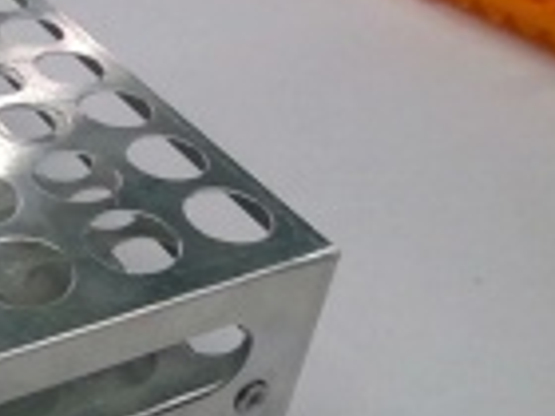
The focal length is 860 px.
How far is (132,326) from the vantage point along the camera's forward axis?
0.15 m

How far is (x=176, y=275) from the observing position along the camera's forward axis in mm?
163

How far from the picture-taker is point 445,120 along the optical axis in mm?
402

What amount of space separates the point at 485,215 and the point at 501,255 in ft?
0.08

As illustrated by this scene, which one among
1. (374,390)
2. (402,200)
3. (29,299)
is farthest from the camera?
(402,200)

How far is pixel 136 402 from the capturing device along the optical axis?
174mm

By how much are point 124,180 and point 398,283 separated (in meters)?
0.14

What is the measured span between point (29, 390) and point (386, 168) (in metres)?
0.24

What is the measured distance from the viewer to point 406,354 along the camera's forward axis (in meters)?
0.27

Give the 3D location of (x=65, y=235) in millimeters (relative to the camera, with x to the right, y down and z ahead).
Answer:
(-41, 6, 165)

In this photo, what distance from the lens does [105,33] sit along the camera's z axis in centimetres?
40.9

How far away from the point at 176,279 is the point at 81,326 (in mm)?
23

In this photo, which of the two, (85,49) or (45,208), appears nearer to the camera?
(45,208)

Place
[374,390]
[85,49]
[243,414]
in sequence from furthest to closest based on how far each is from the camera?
[374,390] → [85,49] → [243,414]

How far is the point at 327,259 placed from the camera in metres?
0.18

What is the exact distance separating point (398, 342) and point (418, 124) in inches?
5.71

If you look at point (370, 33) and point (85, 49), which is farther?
point (370, 33)

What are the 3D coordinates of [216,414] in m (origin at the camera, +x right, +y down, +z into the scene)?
(-0.014, 0.043, 0.186)

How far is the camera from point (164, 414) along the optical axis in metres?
0.17

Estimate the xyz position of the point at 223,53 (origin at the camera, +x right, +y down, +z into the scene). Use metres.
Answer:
(-0.027, -0.075, 0.418)

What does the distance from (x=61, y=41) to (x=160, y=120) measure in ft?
0.16

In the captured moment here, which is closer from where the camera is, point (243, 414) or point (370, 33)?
point (243, 414)

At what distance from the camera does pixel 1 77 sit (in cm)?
21.1
